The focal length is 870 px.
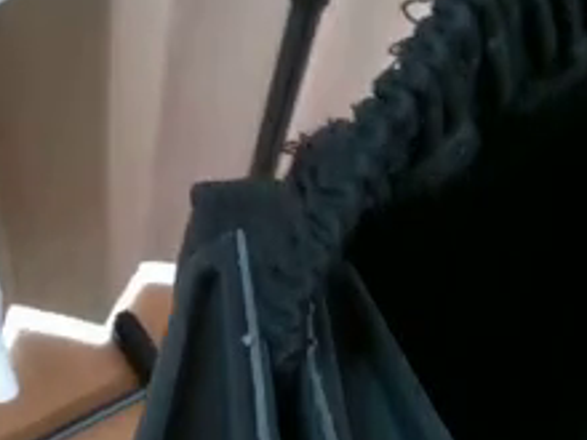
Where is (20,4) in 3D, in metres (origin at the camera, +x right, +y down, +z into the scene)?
(-0.218, -0.171, 0.687)

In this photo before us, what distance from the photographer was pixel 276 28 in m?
0.895

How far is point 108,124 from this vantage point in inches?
34.26

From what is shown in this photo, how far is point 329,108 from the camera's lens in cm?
106.0

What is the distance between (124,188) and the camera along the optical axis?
0.974m

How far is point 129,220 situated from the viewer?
1.039 m

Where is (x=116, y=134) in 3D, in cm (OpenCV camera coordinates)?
(-18.5, -8.8, 89.0)

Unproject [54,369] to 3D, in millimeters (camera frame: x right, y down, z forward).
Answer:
(-331, 204, 1158)

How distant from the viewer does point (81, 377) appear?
1.163 m

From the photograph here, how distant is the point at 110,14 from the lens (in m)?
0.751

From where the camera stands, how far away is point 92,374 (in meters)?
1.171

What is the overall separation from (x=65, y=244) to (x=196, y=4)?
34.6 centimetres

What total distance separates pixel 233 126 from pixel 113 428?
0.448 m

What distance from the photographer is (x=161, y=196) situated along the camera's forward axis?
3.390ft

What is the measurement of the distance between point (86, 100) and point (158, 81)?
0.077 m
